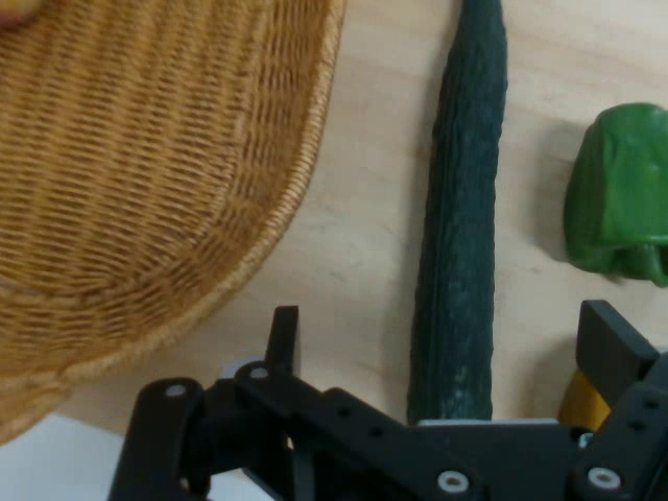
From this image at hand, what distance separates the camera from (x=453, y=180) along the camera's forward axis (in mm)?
301

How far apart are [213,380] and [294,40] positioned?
0.566 feet

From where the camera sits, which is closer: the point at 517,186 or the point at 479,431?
the point at 479,431

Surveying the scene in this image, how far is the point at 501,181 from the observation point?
0.325 meters

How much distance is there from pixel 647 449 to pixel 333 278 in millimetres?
213

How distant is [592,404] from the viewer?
0.274 m

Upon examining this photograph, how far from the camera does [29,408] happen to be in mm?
215

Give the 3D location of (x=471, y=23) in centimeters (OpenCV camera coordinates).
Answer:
(7.1, -11.7, 33.0)

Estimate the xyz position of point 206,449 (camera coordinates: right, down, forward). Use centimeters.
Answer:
(-2.6, 4.0, 12.7)

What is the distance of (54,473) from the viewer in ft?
0.937

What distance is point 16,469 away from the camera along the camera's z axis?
0.286 metres

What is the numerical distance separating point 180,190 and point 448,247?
0.135m

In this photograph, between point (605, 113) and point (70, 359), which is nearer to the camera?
point (70, 359)

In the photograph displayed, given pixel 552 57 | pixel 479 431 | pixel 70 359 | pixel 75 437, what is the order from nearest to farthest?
pixel 479 431
pixel 70 359
pixel 75 437
pixel 552 57

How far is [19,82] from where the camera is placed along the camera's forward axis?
32.9 centimetres

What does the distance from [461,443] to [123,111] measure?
0.271 meters

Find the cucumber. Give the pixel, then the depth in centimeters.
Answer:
[459,240], 28.8 centimeters

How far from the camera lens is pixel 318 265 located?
30.9 cm
